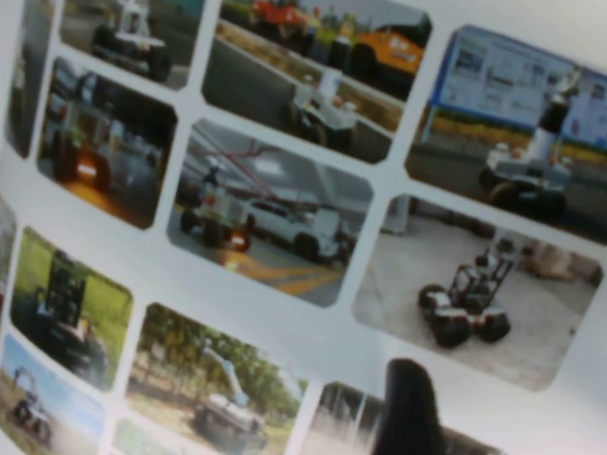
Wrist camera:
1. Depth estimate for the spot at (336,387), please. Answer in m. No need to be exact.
0.13 meters
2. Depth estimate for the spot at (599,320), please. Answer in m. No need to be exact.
0.11 meters
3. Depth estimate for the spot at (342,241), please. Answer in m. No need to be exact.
0.12 meters
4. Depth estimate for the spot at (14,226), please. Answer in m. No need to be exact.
0.16 meters
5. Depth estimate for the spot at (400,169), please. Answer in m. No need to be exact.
0.12 meters
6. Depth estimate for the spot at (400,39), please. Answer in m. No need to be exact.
0.11 meters
